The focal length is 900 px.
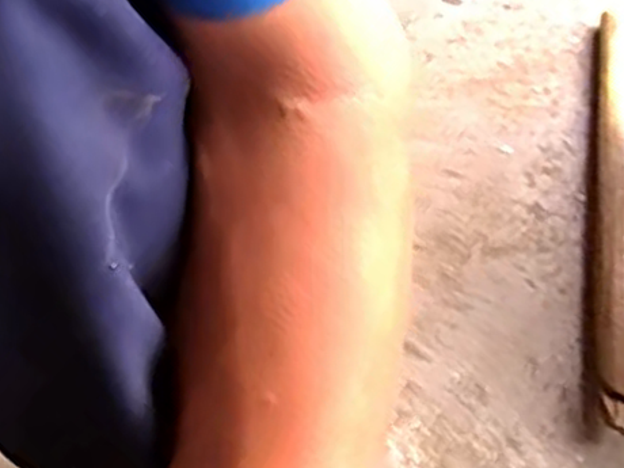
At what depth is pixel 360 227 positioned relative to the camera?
274 millimetres

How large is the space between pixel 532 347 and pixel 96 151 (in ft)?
1.552

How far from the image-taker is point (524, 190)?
72.2cm

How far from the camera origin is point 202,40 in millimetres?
272

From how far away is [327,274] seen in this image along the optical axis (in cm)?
27.3

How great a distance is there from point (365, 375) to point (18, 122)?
0.133 metres

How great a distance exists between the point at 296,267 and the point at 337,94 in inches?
2.11

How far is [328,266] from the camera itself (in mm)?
273

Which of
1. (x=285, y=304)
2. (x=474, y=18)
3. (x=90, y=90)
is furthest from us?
(x=474, y=18)

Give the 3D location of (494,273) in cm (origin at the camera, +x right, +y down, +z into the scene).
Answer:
(13.5, 2.9, 67.8)

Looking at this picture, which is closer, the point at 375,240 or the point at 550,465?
the point at 375,240

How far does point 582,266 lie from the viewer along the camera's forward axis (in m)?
0.679

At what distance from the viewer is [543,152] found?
2.465ft

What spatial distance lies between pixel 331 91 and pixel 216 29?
4.0 centimetres

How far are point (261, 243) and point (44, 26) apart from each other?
0.103 meters

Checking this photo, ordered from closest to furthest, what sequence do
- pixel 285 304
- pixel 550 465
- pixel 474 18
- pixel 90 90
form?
pixel 90 90, pixel 285 304, pixel 550 465, pixel 474 18

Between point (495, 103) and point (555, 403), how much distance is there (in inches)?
11.10

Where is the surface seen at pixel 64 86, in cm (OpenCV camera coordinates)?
(-5.8, -3.5, 20.7)

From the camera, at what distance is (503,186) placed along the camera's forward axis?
72.7 centimetres

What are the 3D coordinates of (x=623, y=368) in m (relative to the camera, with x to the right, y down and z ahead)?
(0.199, 0.086, 0.597)

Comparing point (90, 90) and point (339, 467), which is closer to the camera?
point (90, 90)

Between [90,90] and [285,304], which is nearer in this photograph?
[90,90]

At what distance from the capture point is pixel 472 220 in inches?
27.76
